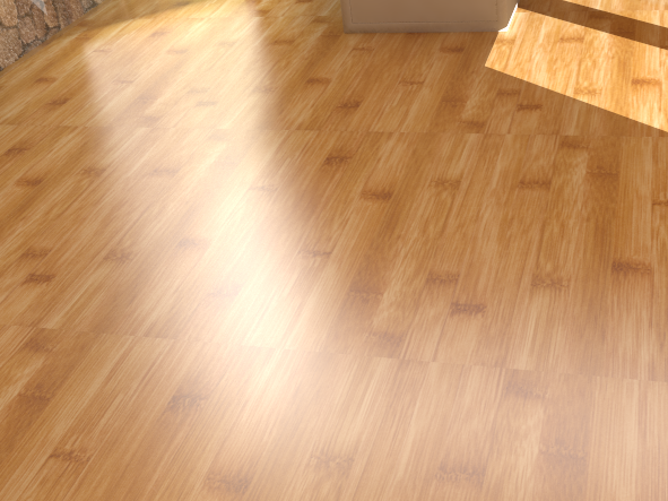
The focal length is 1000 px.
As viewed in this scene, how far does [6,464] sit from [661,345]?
3.30 feet

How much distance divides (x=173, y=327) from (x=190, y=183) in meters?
0.55

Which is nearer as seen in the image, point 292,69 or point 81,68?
point 292,69

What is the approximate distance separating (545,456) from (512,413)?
98mm

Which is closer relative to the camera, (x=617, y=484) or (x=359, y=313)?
(x=617, y=484)

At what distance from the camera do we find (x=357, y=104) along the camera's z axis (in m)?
2.49

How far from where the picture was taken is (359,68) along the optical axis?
2699 mm

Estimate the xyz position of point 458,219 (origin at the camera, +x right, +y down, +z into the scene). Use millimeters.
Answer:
(242, -59, 1945)

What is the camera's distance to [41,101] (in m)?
2.76

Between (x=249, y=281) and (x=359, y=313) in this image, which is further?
(x=249, y=281)

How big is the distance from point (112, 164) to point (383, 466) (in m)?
1.23

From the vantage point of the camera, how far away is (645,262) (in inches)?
68.6

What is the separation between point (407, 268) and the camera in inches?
71.5

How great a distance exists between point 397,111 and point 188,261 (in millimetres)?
751

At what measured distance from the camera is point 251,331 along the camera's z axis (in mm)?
1704

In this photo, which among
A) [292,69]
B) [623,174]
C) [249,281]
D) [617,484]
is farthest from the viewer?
[292,69]

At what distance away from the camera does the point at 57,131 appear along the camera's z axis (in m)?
2.56

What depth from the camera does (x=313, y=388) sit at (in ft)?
5.10

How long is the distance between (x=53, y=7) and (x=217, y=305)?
5.94ft

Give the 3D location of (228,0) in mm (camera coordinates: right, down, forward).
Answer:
(-356, -846, 3382)

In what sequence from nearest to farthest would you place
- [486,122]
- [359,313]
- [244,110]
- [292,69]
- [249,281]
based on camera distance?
1. [359,313]
2. [249,281]
3. [486,122]
4. [244,110]
5. [292,69]

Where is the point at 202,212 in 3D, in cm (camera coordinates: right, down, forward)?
(-27, -8, 210)

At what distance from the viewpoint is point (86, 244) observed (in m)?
2.03
